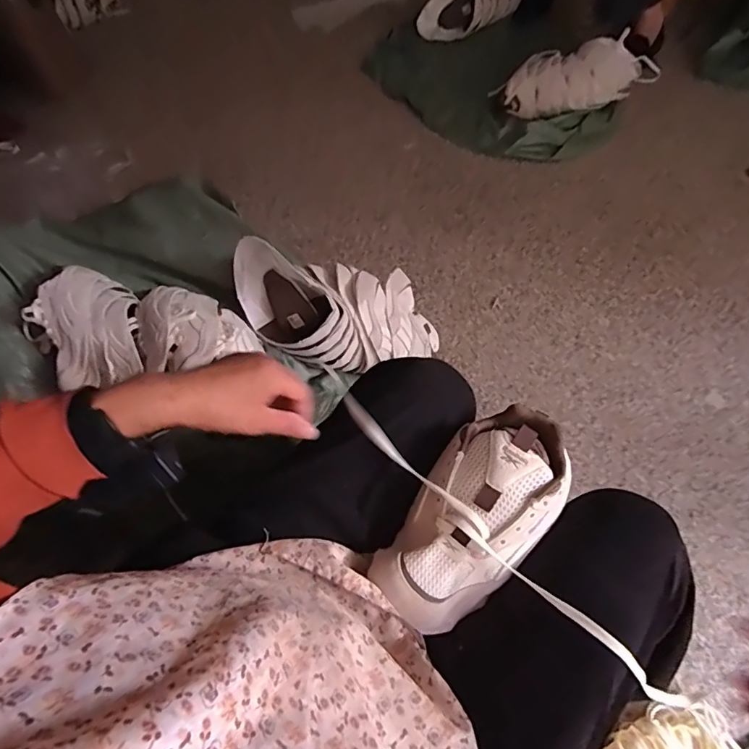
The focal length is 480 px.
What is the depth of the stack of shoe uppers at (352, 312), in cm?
88.5
